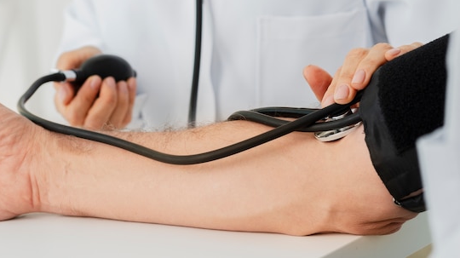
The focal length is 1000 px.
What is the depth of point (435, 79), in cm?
80.0
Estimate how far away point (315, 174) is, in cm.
88.6
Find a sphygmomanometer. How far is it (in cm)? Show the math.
Position in the image: (379, 114)
Opposite edges: (18, 107), (440, 121)
Size in the image = √((440 - 18)² + (121 - 107)²) = 422 px
Actual size ≈ 34.7 cm
Distance from the camera = focal length · actual size / size in the image = 1000 · 34.7 / 422 = 82.2 cm
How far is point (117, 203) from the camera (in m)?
0.94
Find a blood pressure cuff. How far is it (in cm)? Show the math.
Position in the image: (405, 117)
Opposite edges: (394, 202), (416, 48)
Size in the image = √((416 - 394)² + (202 - 48)²) = 156 px
Actual size ≈ 12.6 cm
Distance from the camera = focal length · actual size / size in the image = 1000 · 12.6 / 156 = 80.8 cm
